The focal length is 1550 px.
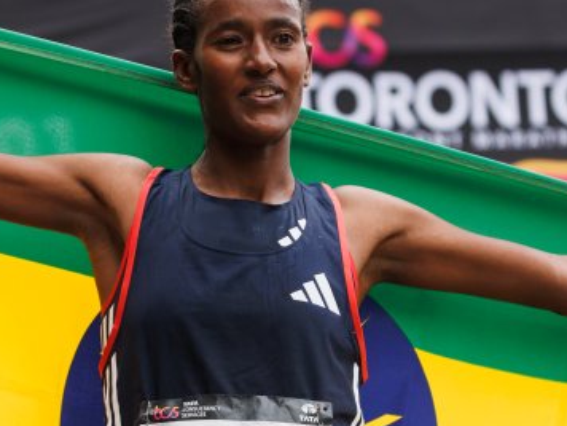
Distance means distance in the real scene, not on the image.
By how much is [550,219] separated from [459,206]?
237mm

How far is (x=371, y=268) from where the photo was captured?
10.6ft

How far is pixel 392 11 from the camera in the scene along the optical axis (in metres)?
7.24

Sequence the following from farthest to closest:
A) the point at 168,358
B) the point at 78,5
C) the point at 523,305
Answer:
1. the point at 78,5
2. the point at 523,305
3. the point at 168,358

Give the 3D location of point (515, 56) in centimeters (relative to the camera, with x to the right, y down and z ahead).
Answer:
(110, -74, 734)

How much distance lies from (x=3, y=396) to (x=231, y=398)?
0.96m

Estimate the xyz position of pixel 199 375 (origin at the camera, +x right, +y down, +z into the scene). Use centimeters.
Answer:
(-16, 30, 287)

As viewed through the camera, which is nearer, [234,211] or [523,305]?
[234,211]

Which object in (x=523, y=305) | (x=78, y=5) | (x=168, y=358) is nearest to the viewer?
(x=168, y=358)

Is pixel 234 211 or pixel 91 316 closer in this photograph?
pixel 234 211

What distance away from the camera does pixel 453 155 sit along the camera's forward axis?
12.6 ft

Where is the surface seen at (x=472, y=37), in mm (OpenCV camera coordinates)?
(885, -821, 7265)

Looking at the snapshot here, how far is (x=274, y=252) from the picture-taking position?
295 cm

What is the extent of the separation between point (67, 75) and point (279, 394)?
3.84 feet

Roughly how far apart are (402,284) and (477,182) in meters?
0.52

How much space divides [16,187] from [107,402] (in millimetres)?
463

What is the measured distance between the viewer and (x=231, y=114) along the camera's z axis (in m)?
3.00

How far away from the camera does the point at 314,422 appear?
9.55 feet

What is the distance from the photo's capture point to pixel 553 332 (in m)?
3.85

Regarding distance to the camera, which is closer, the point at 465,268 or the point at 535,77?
the point at 465,268

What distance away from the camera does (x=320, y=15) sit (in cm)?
711

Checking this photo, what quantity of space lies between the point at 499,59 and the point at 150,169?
14.5ft

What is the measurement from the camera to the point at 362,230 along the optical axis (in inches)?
125
